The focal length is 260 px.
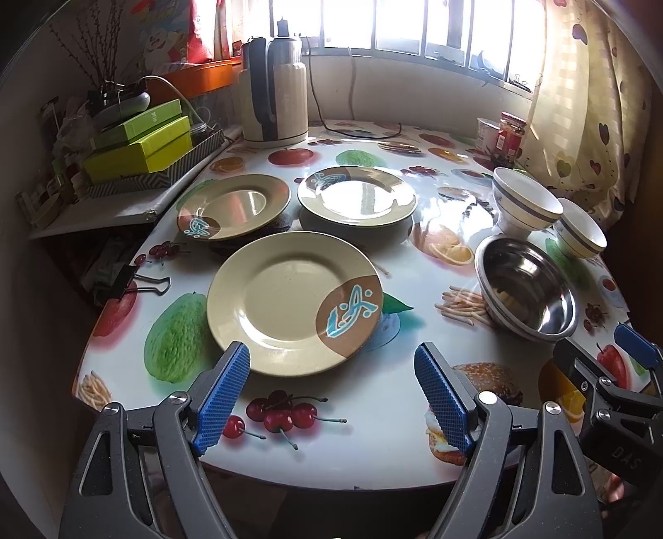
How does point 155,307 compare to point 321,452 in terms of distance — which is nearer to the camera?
point 321,452

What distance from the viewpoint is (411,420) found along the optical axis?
15.1 centimetres

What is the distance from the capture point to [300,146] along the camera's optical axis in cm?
46.0

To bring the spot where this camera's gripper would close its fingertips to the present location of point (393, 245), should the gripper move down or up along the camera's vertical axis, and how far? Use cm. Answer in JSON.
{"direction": "up", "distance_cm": 6.9}

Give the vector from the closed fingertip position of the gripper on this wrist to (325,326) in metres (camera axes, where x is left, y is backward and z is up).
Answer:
(0.003, -0.068, -0.003)

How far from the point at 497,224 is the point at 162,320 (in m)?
0.43

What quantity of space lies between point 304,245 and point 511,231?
10.73 inches

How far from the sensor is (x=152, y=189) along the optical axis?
15.05 inches

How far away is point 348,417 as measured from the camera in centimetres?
15.4

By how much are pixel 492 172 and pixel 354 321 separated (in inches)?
18.98

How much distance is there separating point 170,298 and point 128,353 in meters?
0.07

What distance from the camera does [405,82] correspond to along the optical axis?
536 millimetres

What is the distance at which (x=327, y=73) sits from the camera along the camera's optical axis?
1.775ft

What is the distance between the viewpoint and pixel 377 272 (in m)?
0.24

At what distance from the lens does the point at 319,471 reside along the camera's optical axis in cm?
12.9

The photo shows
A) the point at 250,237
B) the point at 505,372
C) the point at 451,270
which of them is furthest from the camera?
the point at 250,237

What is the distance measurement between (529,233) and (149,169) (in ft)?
2.07

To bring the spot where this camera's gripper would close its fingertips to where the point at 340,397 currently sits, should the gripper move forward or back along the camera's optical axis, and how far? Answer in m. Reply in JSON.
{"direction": "forward", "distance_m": 0.033}

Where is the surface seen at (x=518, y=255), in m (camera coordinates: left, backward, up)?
(-0.206, -0.221, 0.025)

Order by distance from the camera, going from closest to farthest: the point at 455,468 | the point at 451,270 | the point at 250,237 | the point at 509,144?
the point at 455,468
the point at 451,270
the point at 250,237
the point at 509,144

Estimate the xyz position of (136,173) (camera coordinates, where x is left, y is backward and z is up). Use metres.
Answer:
(0.378, -0.361, 0.205)

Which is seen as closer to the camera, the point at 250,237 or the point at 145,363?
the point at 145,363

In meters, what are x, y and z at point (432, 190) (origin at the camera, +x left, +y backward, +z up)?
(-0.157, -0.350, 0.133)

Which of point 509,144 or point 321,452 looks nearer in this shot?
point 321,452

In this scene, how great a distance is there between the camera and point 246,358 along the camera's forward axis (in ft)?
0.35

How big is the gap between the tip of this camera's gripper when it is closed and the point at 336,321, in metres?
0.07

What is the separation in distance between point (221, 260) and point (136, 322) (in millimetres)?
115
